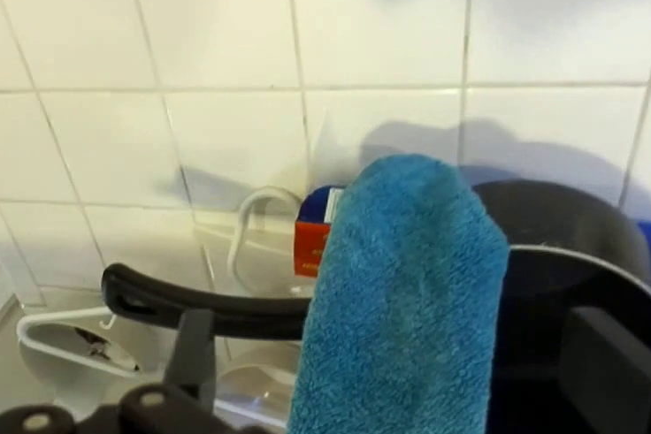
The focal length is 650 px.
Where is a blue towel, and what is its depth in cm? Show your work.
Position in the image: (397, 338)
Endpoints: (309, 308), (494, 332)
Size in the image = sqrt((494 - 309)^2 + (332 - 308)^2) = 187 px
True size ≈ 8.5 cm
Distance = focal length * true size / size in the image = 650 * 8.5 / 187 = 29.5 cm
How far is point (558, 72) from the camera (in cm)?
41.8
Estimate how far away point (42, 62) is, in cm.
52.8
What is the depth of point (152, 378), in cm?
64.6
